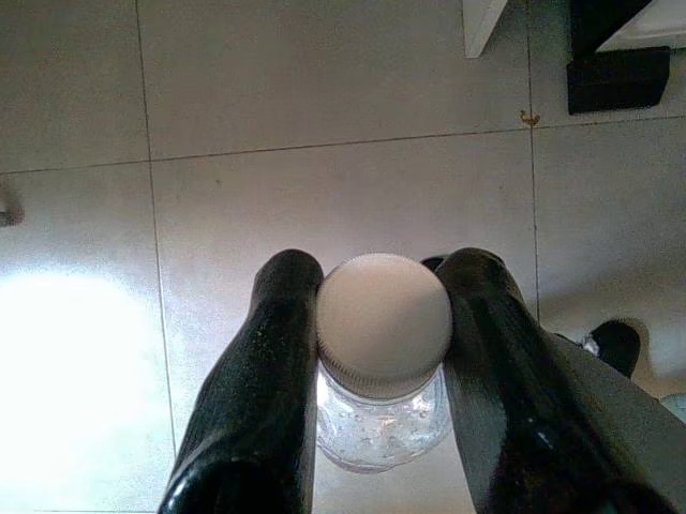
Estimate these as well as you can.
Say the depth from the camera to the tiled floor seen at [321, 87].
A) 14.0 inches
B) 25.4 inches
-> B
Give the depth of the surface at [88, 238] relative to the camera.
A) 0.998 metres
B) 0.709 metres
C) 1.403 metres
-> B
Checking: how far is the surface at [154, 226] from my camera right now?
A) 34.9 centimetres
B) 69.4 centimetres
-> B
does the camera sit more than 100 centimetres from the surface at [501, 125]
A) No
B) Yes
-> A
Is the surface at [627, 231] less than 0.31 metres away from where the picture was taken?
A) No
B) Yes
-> A
